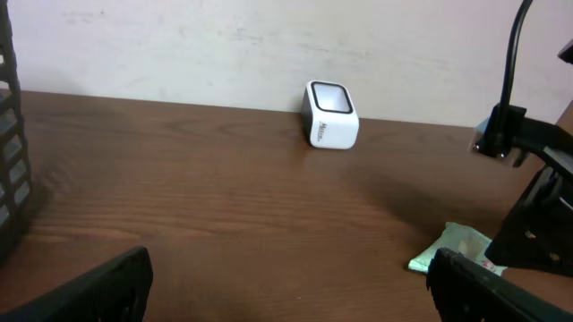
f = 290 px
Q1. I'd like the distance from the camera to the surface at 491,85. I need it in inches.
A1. 28.3 inches

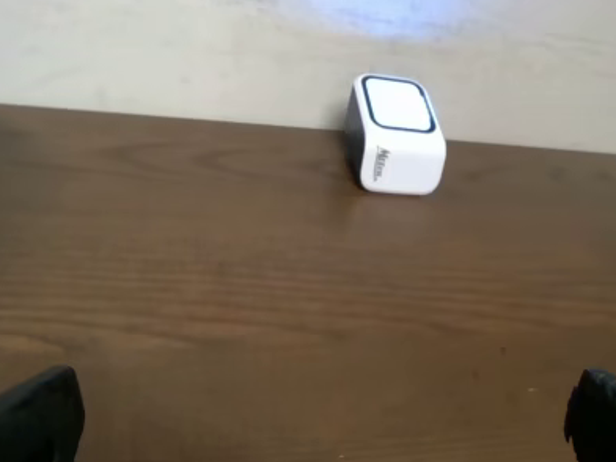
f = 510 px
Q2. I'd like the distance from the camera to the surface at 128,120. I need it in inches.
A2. 22.2 inches

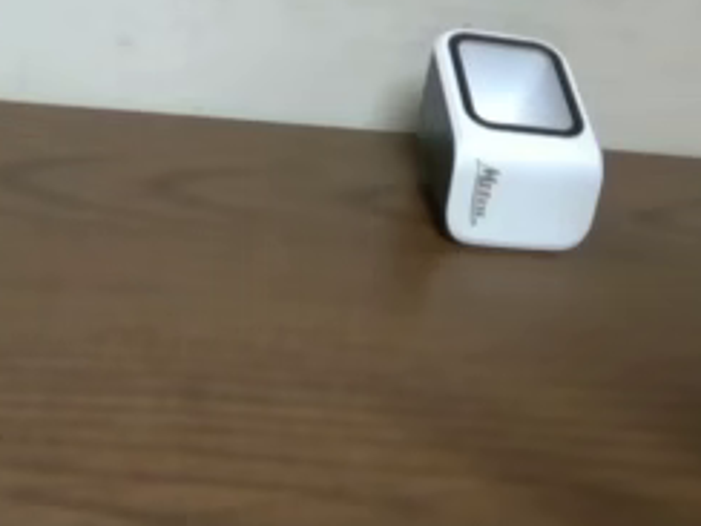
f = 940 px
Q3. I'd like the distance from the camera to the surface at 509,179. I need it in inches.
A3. 19.5 inches

